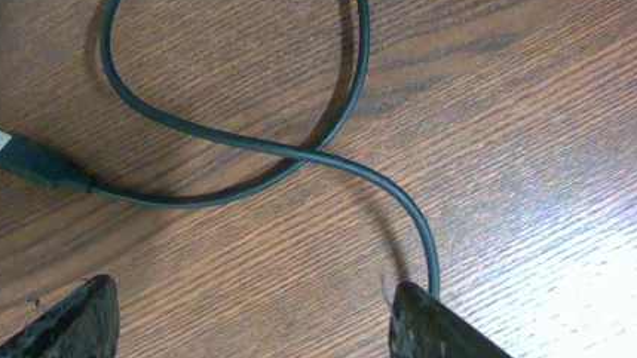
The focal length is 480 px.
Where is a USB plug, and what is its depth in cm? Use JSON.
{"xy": [23, 158], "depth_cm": 18.9}
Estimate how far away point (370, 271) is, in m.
0.183
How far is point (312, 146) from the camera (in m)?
0.191
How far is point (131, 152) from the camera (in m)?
0.196
